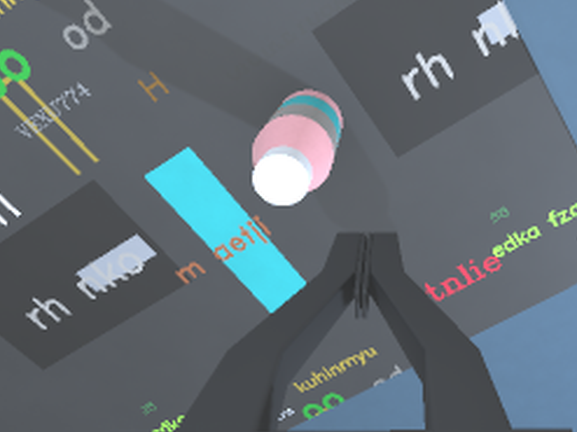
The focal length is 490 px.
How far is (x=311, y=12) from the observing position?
13.03 inches

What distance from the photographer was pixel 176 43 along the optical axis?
14.18 inches

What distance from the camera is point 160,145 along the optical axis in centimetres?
40.0

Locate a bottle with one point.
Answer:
[295,148]

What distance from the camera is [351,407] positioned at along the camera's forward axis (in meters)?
1.644

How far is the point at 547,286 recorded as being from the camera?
0.394 metres

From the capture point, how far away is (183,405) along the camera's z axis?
52.5 centimetres
